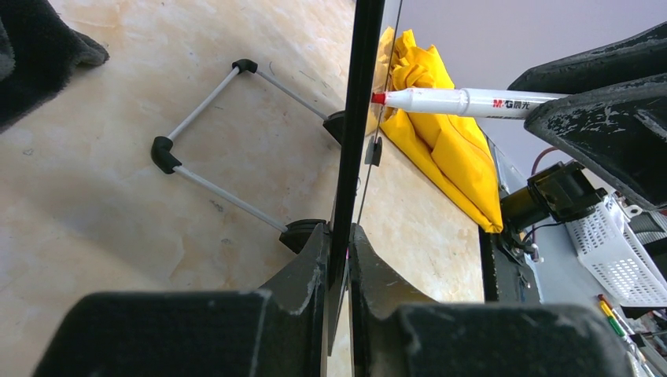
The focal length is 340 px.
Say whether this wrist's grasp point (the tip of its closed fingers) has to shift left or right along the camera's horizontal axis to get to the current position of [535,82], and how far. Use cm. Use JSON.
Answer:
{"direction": "right", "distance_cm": 7.3}

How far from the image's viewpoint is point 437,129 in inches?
17.08

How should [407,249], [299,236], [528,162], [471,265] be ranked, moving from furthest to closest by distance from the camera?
[528,162] → [471,265] → [407,249] → [299,236]

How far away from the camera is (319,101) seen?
38.4cm

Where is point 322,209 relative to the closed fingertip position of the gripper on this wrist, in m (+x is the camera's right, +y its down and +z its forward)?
(-0.015, -0.001, 0.144)

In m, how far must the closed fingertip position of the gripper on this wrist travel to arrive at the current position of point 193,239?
0.101

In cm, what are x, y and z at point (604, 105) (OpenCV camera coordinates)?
(9.0, -2.8, 11.4)

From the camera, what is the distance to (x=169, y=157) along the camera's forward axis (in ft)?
0.688

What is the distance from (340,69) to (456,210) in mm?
258

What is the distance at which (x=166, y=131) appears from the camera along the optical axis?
8.86 inches

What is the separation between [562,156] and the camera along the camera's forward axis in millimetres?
807

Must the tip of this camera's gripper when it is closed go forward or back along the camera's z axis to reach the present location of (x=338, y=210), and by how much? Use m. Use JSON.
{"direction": "back", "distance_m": 0.045}

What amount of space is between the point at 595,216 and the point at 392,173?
2.332ft

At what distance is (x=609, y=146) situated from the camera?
0.433 feet

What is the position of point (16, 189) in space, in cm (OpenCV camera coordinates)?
(-14.9, 0.0, 15.6)

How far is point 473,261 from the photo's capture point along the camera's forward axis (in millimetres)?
443

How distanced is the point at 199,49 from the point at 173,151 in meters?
0.117

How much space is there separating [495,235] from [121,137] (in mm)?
507

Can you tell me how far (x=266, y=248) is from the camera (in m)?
0.233

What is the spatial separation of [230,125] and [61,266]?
15.0 cm

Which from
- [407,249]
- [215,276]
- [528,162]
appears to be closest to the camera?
[215,276]

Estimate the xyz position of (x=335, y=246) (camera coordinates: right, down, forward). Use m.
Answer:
(-0.001, 0.019, 0.114)

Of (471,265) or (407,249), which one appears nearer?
(407,249)

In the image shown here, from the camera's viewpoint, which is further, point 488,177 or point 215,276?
point 488,177

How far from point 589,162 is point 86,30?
0.975 ft

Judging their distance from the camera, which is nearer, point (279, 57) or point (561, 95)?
point (561, 95)

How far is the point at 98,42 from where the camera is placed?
0.224 metres
